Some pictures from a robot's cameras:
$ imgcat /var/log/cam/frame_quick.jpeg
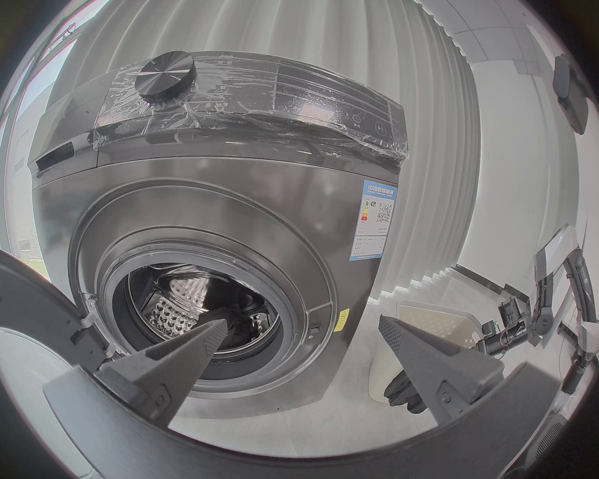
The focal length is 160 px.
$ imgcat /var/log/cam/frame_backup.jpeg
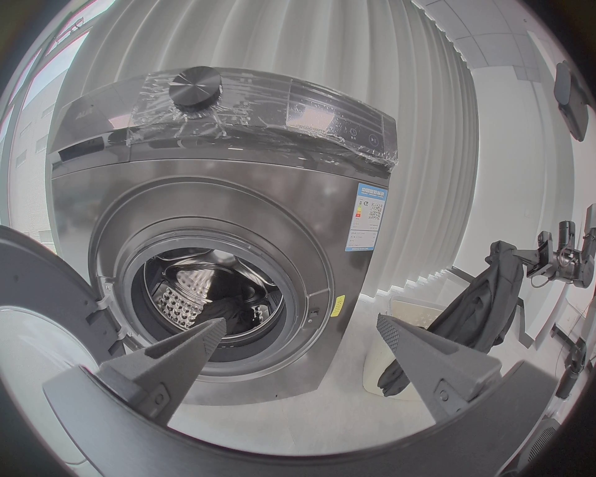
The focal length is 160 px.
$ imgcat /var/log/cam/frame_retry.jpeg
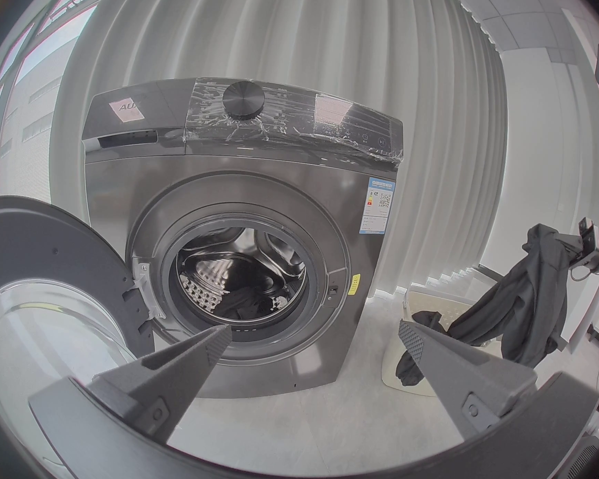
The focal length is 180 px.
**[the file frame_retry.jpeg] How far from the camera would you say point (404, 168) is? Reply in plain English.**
The picture puts point (404, 168) at a depth of 0.795 m.

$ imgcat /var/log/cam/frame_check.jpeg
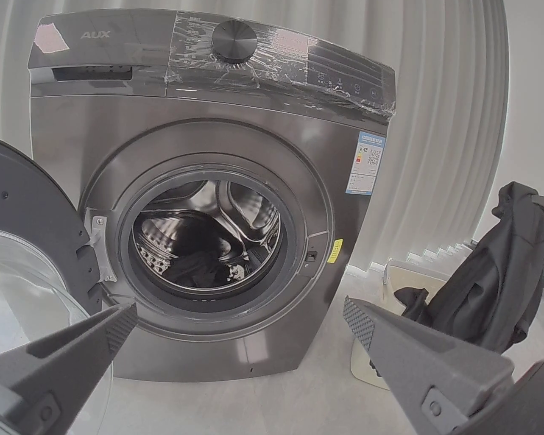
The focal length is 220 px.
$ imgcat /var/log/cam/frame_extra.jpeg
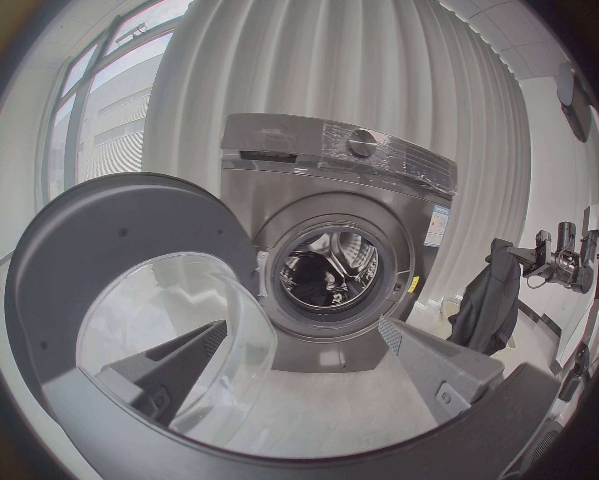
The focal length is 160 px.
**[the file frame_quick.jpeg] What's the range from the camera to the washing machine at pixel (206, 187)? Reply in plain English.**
The distance from the camera to the washing machine at pixel (206, 187) is 0.140 m.

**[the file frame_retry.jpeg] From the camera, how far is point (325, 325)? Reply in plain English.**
Looking through the camera, point (325, 325) is about 0.417 m away.

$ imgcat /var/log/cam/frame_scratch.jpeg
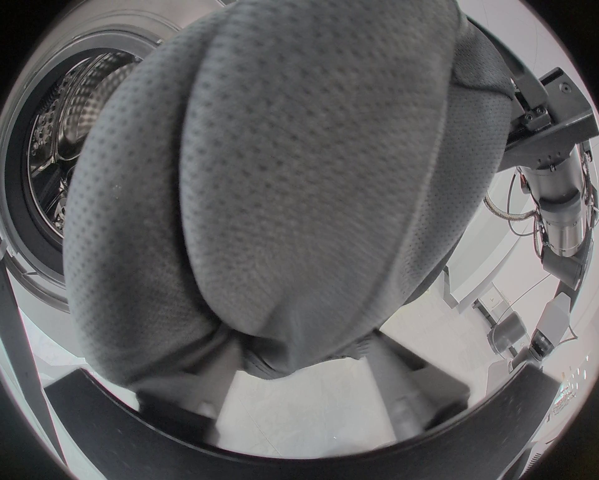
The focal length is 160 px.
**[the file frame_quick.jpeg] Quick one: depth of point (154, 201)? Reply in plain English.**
Point (154, 201) appears at a camera distance of 0.129 m.

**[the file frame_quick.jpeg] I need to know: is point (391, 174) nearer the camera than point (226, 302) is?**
yes

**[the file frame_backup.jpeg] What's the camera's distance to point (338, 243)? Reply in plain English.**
Point (338, 243) is at a depth of 0.250 m.

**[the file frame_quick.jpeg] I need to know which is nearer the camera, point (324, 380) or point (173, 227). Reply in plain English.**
Checking point (324, 380) against point (173, 227), the one with less depth is point (173, 227).

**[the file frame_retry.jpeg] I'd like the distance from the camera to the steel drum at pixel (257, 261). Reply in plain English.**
From where the picture was taken, the steel drum at pixel (257, 261) is about 0.640 m away.

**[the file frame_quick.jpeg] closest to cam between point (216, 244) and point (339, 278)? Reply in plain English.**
In the comparison between point (216, 244) and point (339, 278), the closer to the camera is point (216, 244).

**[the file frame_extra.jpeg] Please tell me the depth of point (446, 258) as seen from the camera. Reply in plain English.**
Point (446, 258) lies at roughly 0.863 m from the camera.

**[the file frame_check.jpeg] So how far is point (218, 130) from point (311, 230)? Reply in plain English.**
Measured point to point, point (218, 130) and point (311, 230) are 0.242 m apart.

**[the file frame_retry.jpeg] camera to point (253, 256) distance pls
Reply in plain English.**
Point (253, 256) appears at a camera distance of 0.622 m.

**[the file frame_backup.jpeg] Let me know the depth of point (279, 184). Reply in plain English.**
Point (279, 184) appears at a camera distance of 0.193 m.

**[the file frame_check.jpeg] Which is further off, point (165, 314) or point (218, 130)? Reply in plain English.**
Of point (165, 314) and point (218, 130), the one farther from the camera is point (165, 314).

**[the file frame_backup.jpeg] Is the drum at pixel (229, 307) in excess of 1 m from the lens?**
no

